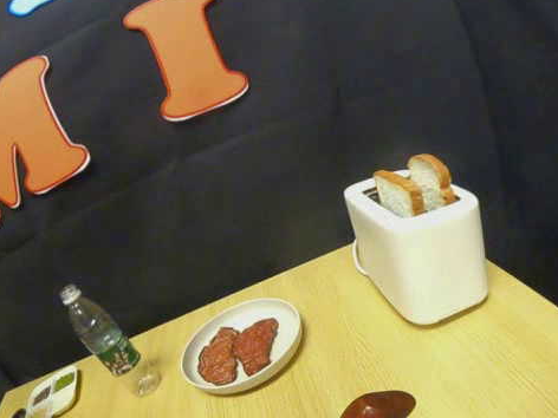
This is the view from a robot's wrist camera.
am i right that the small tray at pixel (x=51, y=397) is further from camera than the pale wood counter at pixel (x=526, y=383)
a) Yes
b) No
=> a
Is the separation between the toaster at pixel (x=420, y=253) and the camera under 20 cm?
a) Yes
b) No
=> b
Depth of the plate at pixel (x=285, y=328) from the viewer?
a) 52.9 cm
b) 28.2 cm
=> a
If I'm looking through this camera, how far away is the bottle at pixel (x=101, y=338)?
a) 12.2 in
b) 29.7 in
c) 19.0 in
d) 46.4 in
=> c
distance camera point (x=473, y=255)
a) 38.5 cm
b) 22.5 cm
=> a
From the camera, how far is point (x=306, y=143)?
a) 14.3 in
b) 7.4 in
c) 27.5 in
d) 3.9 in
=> c
